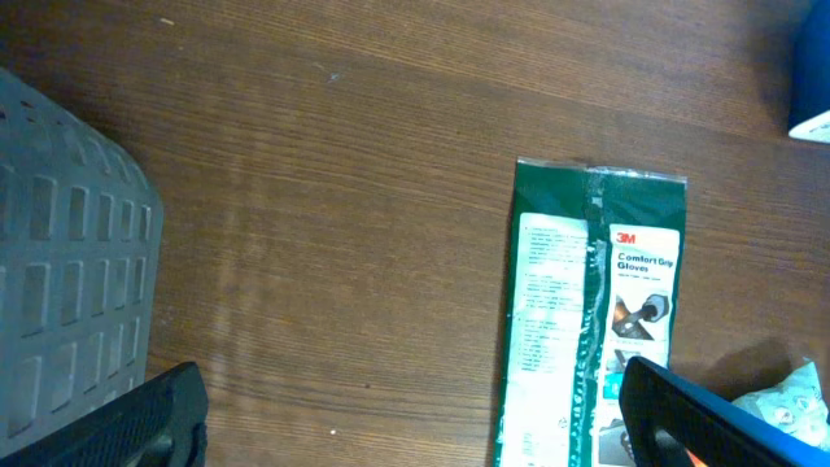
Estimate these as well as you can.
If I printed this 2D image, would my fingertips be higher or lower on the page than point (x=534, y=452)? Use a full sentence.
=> In the 2D image, the fingertips appear higher than point (x=534, y=452).
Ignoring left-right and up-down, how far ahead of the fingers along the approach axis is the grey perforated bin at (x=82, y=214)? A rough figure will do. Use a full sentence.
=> For the fingertips to be even with the grey perforated bin, the arm must advance 11cm.
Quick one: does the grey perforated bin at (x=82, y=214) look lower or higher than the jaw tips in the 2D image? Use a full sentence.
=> In the 2D image, the grey perforated bin at (x=82, y=214) appears higher than the jaw tips.
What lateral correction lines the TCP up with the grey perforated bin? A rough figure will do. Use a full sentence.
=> With respect to the gripper tips, the lateral displacement of the grey perforated bin is 16cm left.
